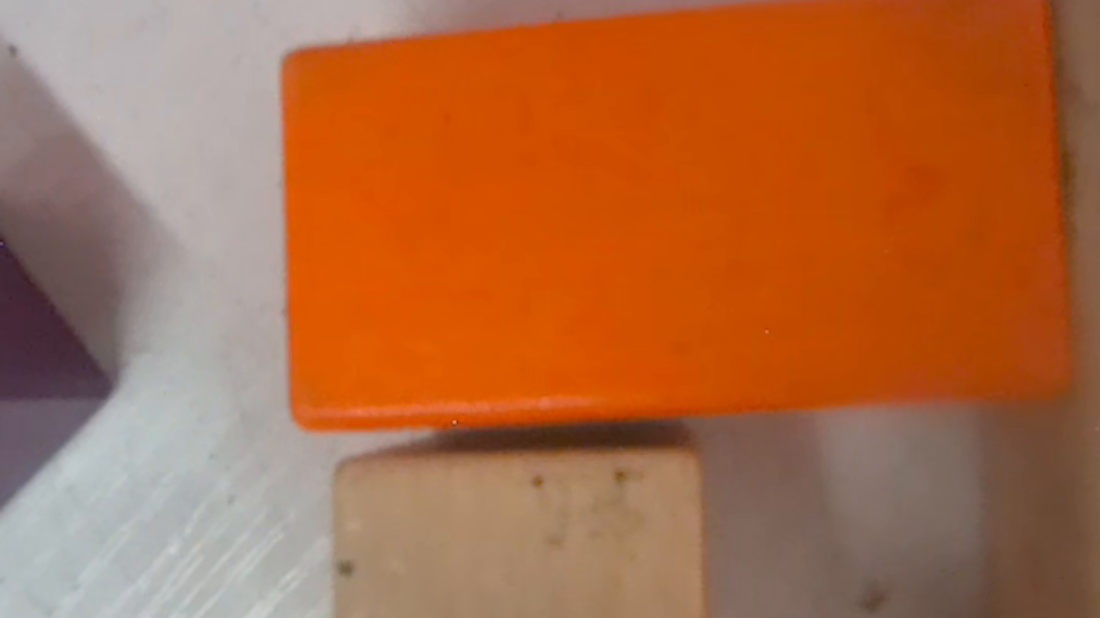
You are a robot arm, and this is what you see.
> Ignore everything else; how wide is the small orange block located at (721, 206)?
2.9 cm
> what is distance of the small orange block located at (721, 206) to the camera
8.1 cm
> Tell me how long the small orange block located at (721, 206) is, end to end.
6.0 cm
